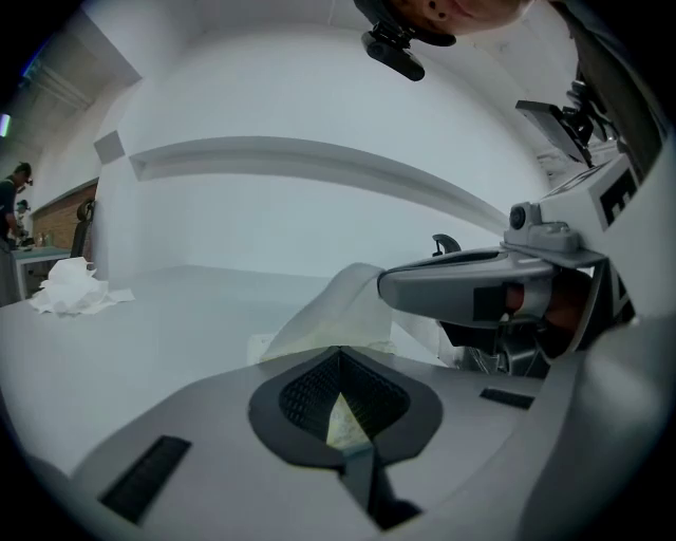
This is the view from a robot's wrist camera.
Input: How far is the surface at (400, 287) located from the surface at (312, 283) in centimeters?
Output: Between the surface at (400, 287) and the surface at (312, 283), the distance is 68.9 centimeters.
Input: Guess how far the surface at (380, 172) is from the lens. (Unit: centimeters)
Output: From the viewpoint of this photo, the surface at (380, 172) is 93.4 centimeters away.
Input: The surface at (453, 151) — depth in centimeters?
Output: The distance from the camera to the surface at (453, 151) comes out to 86.0 centimeters.
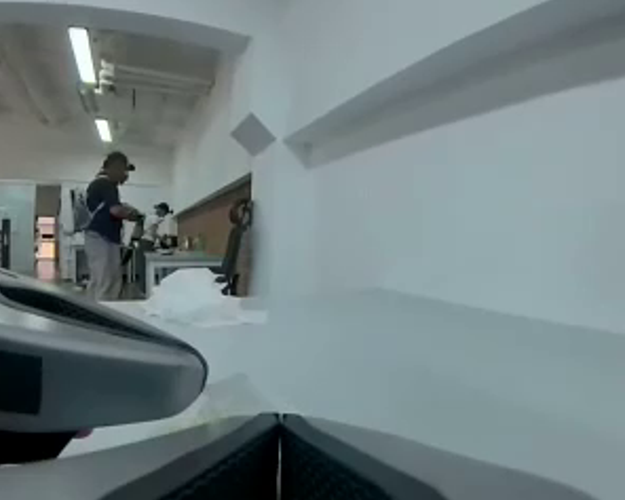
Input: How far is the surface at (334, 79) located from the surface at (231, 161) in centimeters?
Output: Between the surface at (334, 79) and the surface at (231, 161), the distance is 169.6 centimeters.
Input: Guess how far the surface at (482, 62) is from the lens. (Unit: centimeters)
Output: From the viewpoint of this photo, the surface at (482, 62) is 84.1 centimeters away.
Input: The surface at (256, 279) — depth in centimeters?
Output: The distance from the camera to the surface at (256, 279) comes out to 194.0 centimeters.
